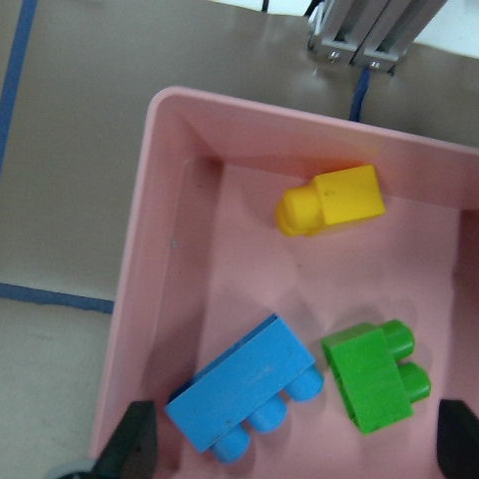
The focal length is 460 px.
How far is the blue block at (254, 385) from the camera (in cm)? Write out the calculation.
Actual span ≈ 9.2 cm
Edge pixels: (189, 439), (303, 346)
Span in the image = sqrt((303 - 189)^2 + (439 - 346)^2) = 147 px
Distance from the camera = focal length * actual span / span in the image = 460 * 9.2 / 147 = 28.8 cm
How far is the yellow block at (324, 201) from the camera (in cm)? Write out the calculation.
Actual span ≈ 7.2 cm
Edge pixels: (276, 216), (378, 186)
Span in the image = sqrt((378 - 276)^2 + (216 - 186)^2) = 106 px
Distance from the camera = focal length * actual span / span in the image = 460 * 7.2 / 106 = 31.2 cm
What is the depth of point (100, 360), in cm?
31.9
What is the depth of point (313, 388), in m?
0.30
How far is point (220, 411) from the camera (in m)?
0.29
